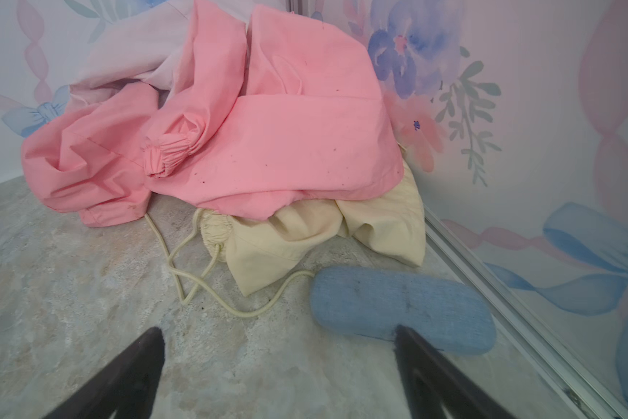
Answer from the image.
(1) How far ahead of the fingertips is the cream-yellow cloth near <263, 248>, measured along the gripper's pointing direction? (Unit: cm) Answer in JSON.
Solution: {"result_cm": 13.3}
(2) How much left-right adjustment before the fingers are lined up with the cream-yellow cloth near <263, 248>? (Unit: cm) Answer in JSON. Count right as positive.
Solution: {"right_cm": -1.6}
